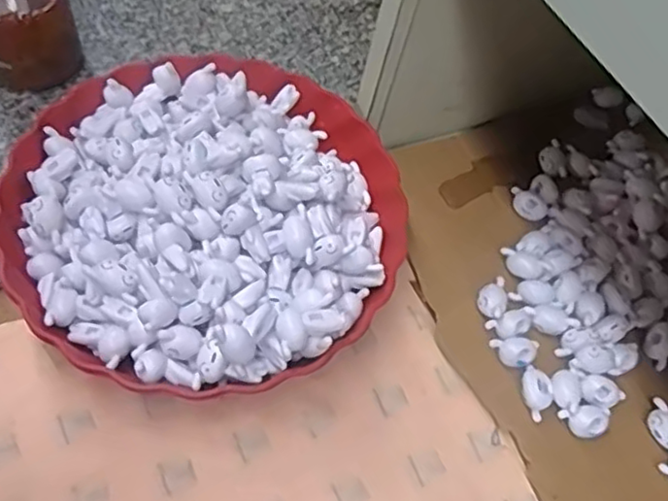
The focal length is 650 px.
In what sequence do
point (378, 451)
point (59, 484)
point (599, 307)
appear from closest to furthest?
point (59, 484)
point (378, 451)
point (599, 307)

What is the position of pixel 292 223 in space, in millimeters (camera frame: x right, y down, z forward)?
(-24, -15, 371)

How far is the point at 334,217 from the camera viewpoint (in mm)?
408

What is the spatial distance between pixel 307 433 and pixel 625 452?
0.186 m

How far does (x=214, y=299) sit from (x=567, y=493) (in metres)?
0.226

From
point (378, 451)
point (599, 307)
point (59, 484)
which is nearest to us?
point (59, 484)

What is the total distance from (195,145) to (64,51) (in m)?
0.163

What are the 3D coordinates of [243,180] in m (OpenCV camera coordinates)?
(-0.055, -0.043, 0.395)

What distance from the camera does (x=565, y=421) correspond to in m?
0.387

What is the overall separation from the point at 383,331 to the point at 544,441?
0.378ft

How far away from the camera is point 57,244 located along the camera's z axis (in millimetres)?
377

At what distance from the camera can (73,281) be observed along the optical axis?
363 millimetres

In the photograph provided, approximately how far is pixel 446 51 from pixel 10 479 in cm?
35.7

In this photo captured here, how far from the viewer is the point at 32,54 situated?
455 millimetres

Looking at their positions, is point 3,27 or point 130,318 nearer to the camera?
point 130,318

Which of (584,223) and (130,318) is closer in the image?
(130,318)

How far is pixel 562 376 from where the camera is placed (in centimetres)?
39.7

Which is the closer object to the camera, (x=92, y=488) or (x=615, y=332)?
(x=92, y=488)

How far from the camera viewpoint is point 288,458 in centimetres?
37.4

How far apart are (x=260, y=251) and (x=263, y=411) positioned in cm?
9.7

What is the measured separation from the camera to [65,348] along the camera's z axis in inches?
13.16

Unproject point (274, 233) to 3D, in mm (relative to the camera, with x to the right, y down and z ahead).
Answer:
(-34, -10, 372)

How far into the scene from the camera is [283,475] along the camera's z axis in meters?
0.368
